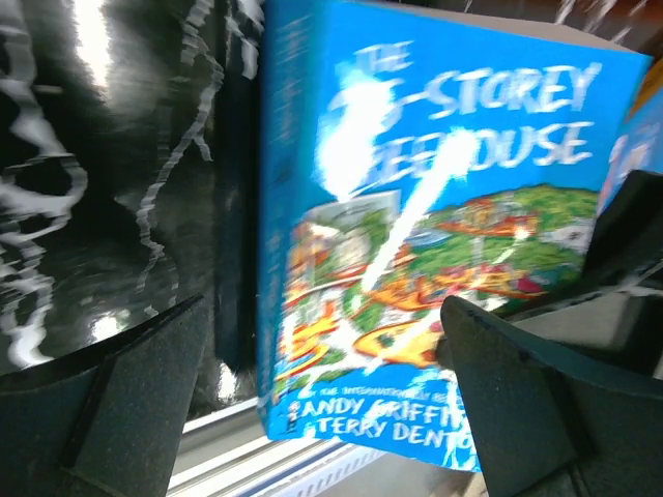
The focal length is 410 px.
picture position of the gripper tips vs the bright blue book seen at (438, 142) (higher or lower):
Lower
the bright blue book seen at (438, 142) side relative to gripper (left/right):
Right
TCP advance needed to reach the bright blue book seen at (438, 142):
0.05 metres
